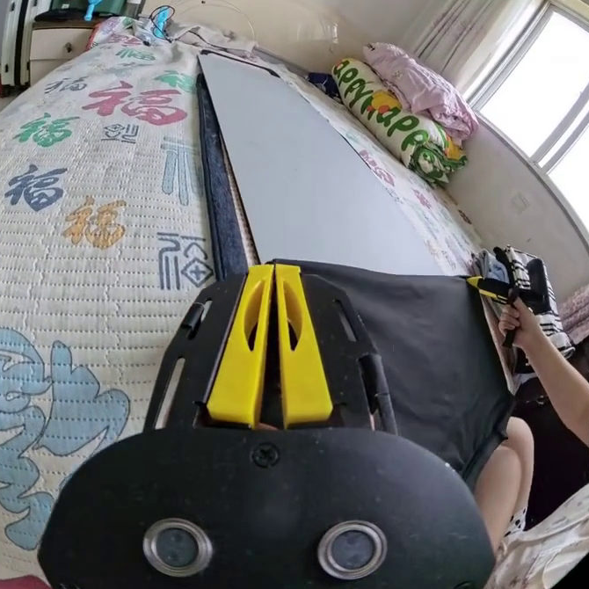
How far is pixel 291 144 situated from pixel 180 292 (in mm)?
554

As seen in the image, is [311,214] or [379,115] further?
[379,115]

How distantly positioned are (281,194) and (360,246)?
0.633ft

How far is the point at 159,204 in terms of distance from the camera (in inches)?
12.56

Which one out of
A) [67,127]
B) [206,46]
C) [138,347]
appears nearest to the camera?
[138,347]

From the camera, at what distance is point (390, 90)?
55.31 inches

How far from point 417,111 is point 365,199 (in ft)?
4.36

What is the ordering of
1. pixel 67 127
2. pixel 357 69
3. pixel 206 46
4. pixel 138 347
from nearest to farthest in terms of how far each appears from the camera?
pixel 138 347 → pixel 67 127 → pixel 206 46 → pixel 357 69

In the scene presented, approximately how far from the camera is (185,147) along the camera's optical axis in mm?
423

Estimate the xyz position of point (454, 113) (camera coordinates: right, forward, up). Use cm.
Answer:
(119.1, 125.6, 122.8)

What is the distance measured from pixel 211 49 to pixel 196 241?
1.78m

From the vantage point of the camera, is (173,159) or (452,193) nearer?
(173,159)

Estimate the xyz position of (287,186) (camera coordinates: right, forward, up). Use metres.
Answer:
(-0.013, 0.481, 0.223)

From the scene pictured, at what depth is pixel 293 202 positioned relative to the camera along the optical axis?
460 millimetres

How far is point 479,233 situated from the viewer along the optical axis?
5.583ft

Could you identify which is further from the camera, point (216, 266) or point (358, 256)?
point (358, 256)

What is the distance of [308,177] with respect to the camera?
0.55 m

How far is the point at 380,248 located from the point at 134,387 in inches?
20.44

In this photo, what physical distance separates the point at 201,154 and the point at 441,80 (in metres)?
2.02

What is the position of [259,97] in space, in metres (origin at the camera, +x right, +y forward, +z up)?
(-0.124, 0.771, 0.776)

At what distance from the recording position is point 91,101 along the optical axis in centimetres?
34.8

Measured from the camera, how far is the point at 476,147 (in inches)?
59.68

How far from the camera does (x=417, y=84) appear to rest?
1202 mm
